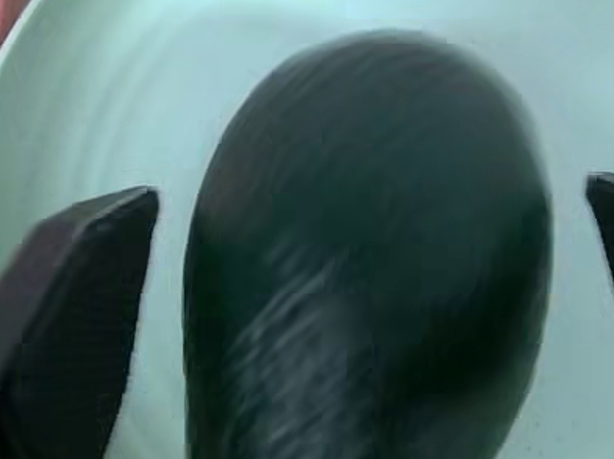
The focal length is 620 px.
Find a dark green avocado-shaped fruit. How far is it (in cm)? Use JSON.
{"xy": [369, 280], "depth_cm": 7.5}
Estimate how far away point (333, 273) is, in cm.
7.5
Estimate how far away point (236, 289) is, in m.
0.08
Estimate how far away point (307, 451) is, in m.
0.07
